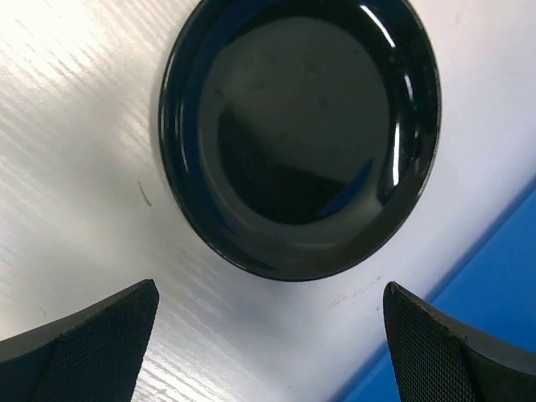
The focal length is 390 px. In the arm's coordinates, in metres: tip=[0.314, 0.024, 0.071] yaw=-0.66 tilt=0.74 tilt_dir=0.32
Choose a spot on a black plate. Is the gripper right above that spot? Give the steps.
Black plate: at (299, 115)
Going straight down, the gripper lands at: (230, 256)
Offset right in the image: about 0.039 m
Offset up in the image: about 0.064 m
Image right, in the arm's axes = (cos(yaw), sin(yaw)) = (cos(-0.66), sin(-0.66)) = (0.790, -0.613)
Image up, in the arm's axes = (-sin(yaw), cos(yaw)) = (0.613, 0.790)
Move = offset right * image right + offset up * image up = 0.039 * (0.790, -0.613) + 0.064 * (0.613, 0.790) = (0.070, 0.027) m
New position = tip + move = (0.314, 0.024) + (0.070, 0.027) = (0.384, 0.051) m
Distance to move = sqrt(0.070^2 + 0.027^2) = 0.075 m
Lined up (within 0.02 m)? 0.075 >= 0.02, so no
